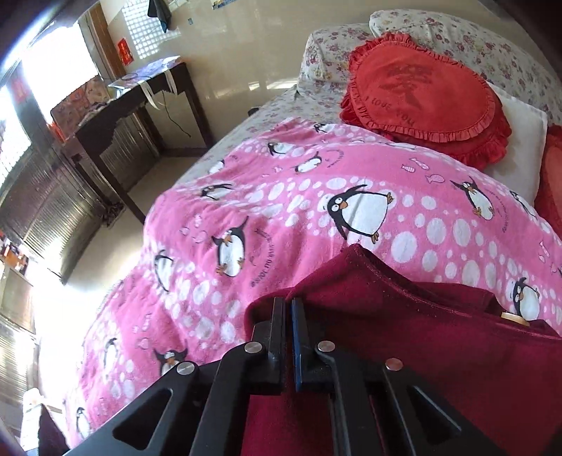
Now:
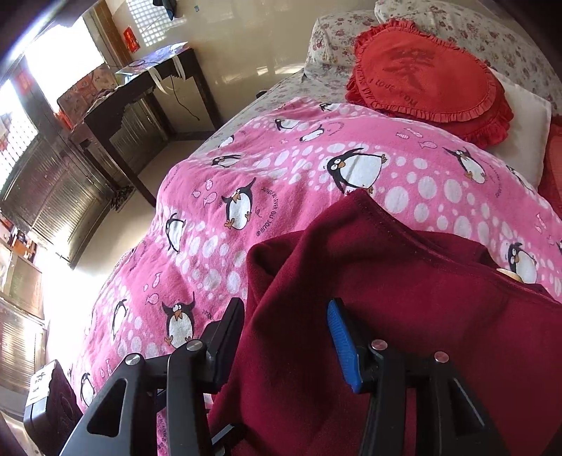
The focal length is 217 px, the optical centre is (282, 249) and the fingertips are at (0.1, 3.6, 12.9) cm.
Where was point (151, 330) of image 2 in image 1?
[143, 375]
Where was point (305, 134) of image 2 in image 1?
[301, 162]
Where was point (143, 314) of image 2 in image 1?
[134, 358]
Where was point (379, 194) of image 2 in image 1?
[385, 241]
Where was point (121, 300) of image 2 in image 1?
[111, 337]
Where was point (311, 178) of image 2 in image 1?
[310, 219]
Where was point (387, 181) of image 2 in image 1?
[393, 225]
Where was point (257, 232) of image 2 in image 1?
[252, 282]
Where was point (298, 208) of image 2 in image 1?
[296, 257]
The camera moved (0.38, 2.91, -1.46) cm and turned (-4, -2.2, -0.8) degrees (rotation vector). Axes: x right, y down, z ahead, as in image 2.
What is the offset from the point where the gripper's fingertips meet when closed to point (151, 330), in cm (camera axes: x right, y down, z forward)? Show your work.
In image 1: (143, 375)
Lens distortion: too large to triangulate
Depth ≈ 18.7 cm
Right of the camera ≈ -13.8 cm
Down from the camera ≈ 8.6 cm
From the fingertips = (right, down, depth) − fingertips = (-13.8, 8.6, 18.7) − (0.1, 3.6, 12.9) = (-13.9, 5.0, 5.8) cm
Between the fingers? no
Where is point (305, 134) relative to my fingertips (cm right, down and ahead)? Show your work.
In image 1: (301, 162)
Lens distortion: too large to triangulate
Depth ≈ 26.9 cm
Right of the camera ≈ 3.2 cm
Down from the camera ≈ -16.0 cm
From the fingertips = (right, down, depth) − fingertips = (3.2, -16.0, 26.9) − (0.1, 3.6, 12.9) = (3.1, -19.6, 14.0) cm
Between the fingers? no
